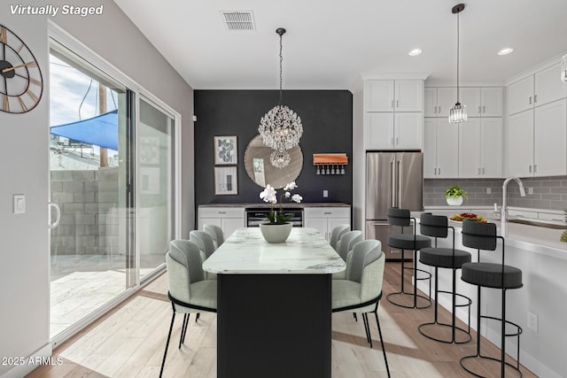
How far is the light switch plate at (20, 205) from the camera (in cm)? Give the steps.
Edges: (19, 194), (19, 214)
Real span ≈ 12.3 cm
Span in the image = 214 - 194 = 20 px
Focal length ≈ 330 px
Depth = focal length · real span / span in the image = 330 · 12.3 / 20 = 203.0 cm
